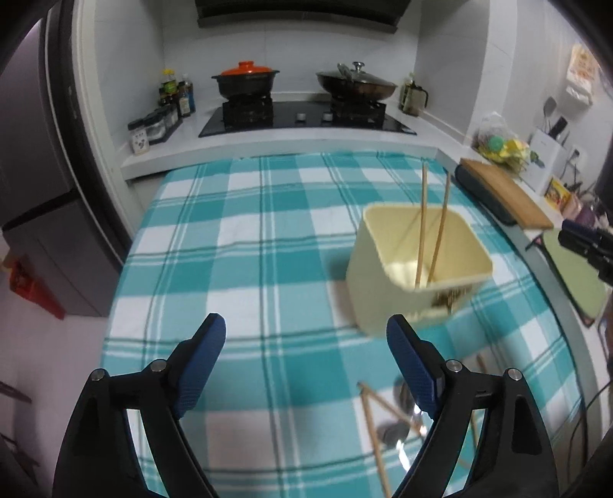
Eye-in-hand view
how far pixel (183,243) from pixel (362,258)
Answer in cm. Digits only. 31.5
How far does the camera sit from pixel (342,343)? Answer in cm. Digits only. 28.8
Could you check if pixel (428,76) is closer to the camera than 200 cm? yes
